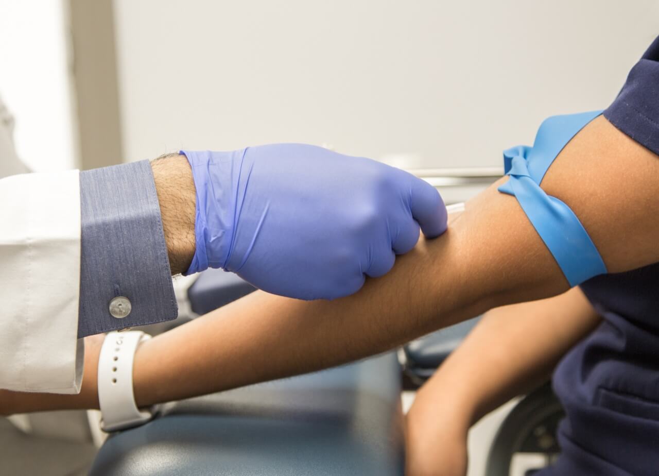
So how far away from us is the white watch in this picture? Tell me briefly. 47.7 cm or so.
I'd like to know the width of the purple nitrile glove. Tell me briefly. Roughly 8.8 cm.
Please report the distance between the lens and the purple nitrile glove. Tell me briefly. Its depth is about 43.3 cm.
